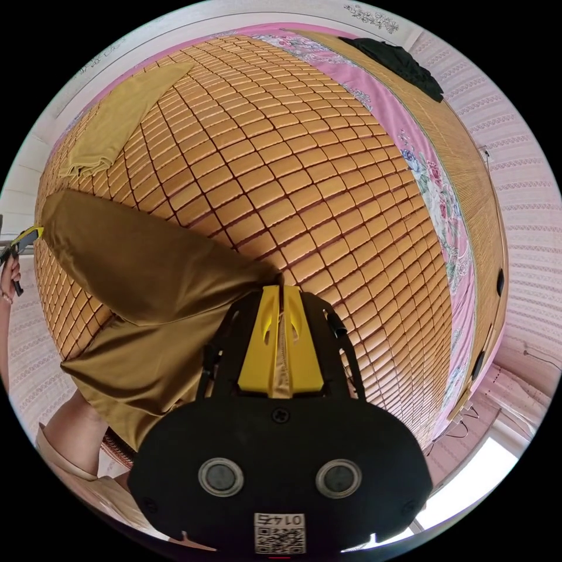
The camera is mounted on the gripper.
range to the spot at pixel (150, 187)	0.141 m.
camera depth of the spot at pixel (411, 247)	0.211 m.
the spot at pixel (172, 264) depth	0.158 m.
nearer item, the spot at pixel (182, 365) vs the spot at pixel (370, 360)	The spot at pixel (182, 365).
the spot at pixel (201, 179) range from camera	0.151 m.
depth reading for the spot at pixel (229, 262)	0.167 m.
